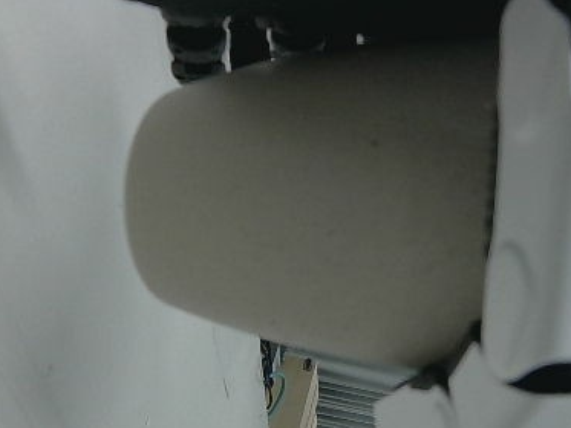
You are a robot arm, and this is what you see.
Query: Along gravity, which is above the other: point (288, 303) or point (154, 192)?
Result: Point (288, 303).
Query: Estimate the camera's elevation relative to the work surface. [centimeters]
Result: Roughly 19.4cm.
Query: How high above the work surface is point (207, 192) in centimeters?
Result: Roughly 15.4cm.
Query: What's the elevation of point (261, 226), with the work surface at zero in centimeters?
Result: Roughly 16.6cm.
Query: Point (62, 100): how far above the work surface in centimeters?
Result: Roughly 0.0cm.
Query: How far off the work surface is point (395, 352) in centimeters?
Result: Roughly 19.3cm.
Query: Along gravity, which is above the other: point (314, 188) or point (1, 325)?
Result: Point (314, 188).
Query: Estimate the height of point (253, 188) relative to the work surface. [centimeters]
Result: Roughly 16.4cm.
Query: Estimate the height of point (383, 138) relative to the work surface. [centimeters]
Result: Roughly 18.5cm.
